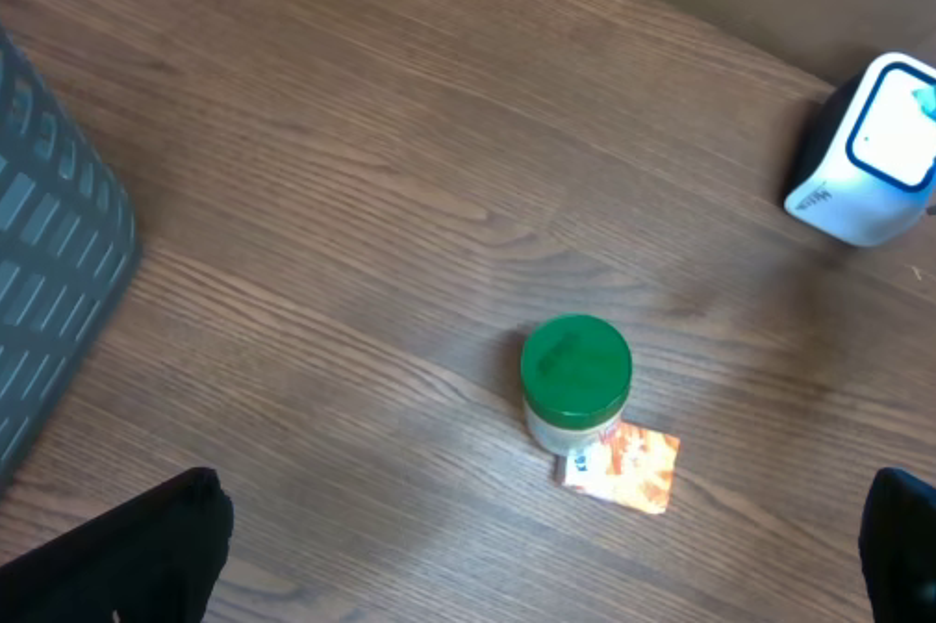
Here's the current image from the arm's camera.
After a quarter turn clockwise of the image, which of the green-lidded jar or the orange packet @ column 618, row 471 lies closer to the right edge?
The green-lidded jar
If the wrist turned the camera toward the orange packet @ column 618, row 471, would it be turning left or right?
Right
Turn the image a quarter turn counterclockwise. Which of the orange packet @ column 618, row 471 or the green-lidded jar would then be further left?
The green-lidded jar
